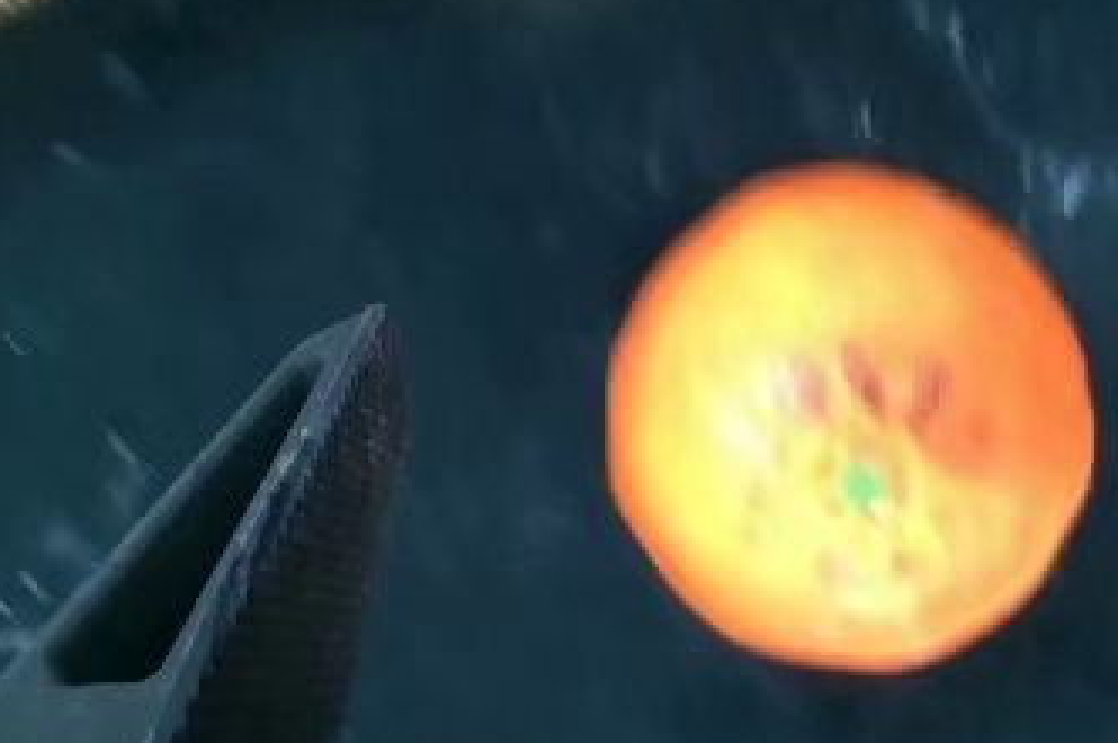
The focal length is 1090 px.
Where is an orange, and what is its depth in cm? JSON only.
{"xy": [849, 420], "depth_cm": 13.5}
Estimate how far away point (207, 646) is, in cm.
7.5
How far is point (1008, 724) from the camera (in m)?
0.217
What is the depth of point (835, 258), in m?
0.138
